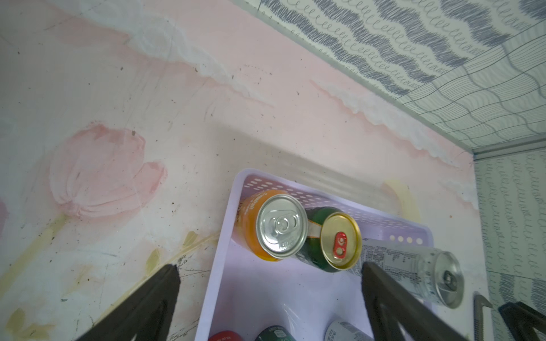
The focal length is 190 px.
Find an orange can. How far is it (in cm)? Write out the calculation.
Pixel: (272, 226)
Edge pixels: (241, 238), (304, 210)
Apparent span = sqrt((304 - 241)^2 + (238 - 210)^2) = 69 px
True span: about 6.7 cm
Distance from the camera = focal length * true span / apparent span = 190 * 6.7 / 69 = 18.4 cm
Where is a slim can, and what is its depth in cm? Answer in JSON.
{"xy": [330, 249], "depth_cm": 19.9}
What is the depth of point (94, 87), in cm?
24.2
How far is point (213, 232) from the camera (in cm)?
26.2
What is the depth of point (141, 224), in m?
0.233
